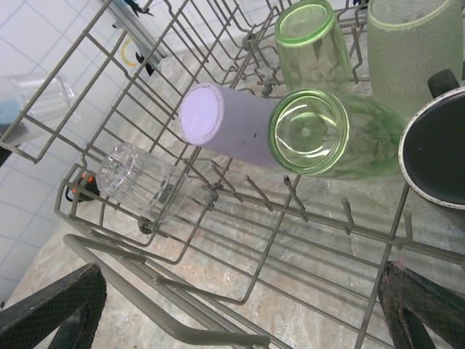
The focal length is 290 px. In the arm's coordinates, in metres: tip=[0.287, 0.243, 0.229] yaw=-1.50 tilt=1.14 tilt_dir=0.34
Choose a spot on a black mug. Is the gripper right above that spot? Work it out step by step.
Black mug: at (431, 147)
Going straight down, the gripper lands at: (364, 338)
Offset right in the picture ~ 0.085 m
Offset up in the picture ~ 0.091 m
Picture right, in the arm's axes = (cos(yaw), sin(yaw)) = (cos(-1.50), sin(-1.50)) = (0.071, -0.997)
Picture up, in the arm's axes = (-sin(yaw), cos(yaw)) = (0.997, 0.071)
Move = offset right * picture right + offset up * picture up = 0.085 * (0.071, -0.997) + 0.091 * (0.997, 0.071) = (0.097, -0.078) m
New position = tip + move = (0.287, 0.243) + (0.097, -0.078) = (0.384, 0.165) m
Length of the move = sqrt(0.097**2 + (-0.078)**2) = 0.124 m
Lined up (within 0.02 m)? 0.124 >= 0.02, so no
